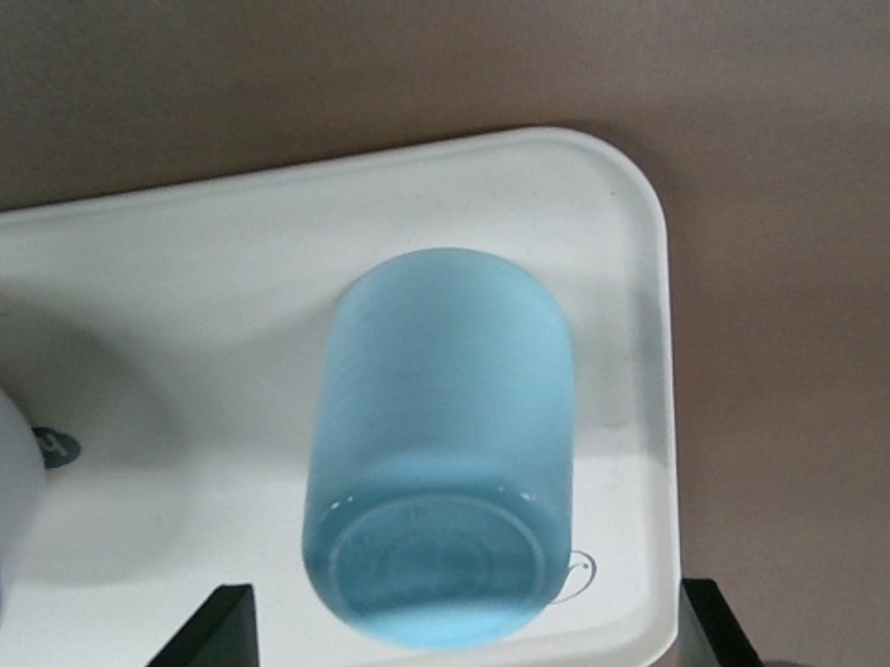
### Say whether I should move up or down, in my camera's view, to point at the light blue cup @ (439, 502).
up

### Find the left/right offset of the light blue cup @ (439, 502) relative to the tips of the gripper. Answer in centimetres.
0.4 left

